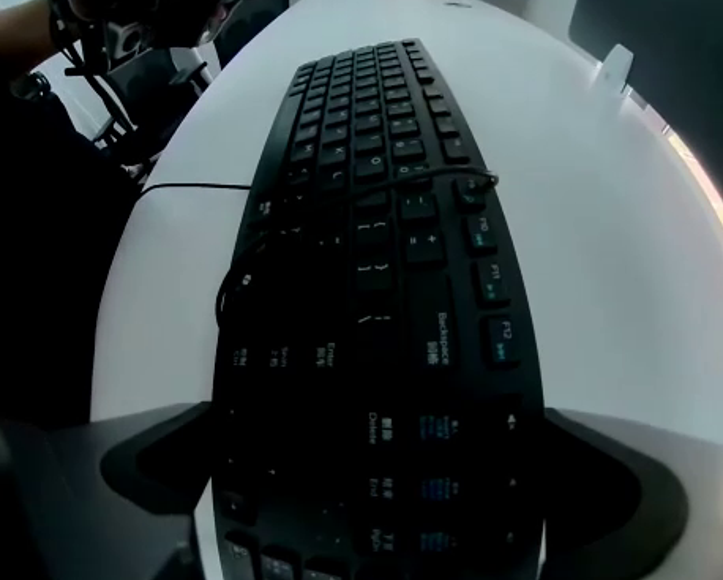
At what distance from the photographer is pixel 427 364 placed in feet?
0.304

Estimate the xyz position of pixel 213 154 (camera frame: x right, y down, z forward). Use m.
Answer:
(-0.136, -0.124, 0.182)

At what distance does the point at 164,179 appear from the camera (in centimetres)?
18.8

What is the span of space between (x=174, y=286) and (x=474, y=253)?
0.592 ft

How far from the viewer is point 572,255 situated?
0.098 metres

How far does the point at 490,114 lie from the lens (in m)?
0.143

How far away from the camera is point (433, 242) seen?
106mm

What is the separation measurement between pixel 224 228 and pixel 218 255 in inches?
0.80

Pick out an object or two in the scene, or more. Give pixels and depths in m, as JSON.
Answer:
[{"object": "keyboard", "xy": [373, 209], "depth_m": 0.117}]

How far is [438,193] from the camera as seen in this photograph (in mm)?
114

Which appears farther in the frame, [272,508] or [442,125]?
[442,125]

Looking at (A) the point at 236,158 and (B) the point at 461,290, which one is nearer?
(B) the point at 461,290

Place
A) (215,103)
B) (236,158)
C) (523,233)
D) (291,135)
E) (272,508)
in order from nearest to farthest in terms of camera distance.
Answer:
(272,508) → (523,233) → (291,135) → (236,158) → (215,103)

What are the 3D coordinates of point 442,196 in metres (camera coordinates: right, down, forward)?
(0.041, -0.048, 0.114)

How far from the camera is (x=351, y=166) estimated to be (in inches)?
5.07

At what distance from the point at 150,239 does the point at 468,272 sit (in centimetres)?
23.4

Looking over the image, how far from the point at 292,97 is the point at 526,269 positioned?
0.698 ft

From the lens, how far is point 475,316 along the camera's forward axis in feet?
0.312
